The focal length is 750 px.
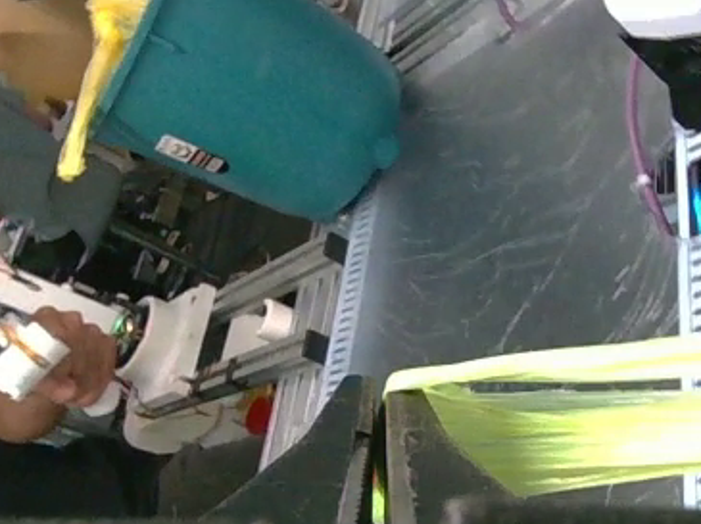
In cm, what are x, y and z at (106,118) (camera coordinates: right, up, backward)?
(-21.8, 12.8, -67.8)

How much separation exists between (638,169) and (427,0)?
0.474 metres

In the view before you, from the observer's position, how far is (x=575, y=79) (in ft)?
1.993

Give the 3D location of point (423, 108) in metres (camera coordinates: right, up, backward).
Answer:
(0.077, 0.161, -0.790)

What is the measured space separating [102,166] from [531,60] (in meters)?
2.497

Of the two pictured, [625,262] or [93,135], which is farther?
[93,135]

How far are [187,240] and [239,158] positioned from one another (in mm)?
2742

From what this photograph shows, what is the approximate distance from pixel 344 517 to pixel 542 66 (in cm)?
62.9

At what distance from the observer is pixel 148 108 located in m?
0.679

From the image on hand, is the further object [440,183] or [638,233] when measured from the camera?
[440,183]

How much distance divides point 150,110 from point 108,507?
0.551 metres

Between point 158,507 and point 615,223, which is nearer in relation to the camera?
point 615,223

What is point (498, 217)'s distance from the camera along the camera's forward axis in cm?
61.4

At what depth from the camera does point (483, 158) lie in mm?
667

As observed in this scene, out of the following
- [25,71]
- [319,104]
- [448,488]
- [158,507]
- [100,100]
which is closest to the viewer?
[448,488]

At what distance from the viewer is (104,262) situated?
10.223 ft

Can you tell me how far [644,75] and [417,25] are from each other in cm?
39.6

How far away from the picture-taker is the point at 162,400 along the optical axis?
924 mm

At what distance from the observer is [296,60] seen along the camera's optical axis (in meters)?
0.718

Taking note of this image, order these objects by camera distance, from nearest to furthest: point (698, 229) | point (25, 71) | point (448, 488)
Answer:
1. point (448, 488)
2. point (698, 229)
3. point (25, 71)

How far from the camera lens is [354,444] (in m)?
0.105

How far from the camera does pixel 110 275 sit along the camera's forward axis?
314.7 centimetres

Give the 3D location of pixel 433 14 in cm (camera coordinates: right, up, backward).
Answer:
(9.6, 28.6, -87.1)
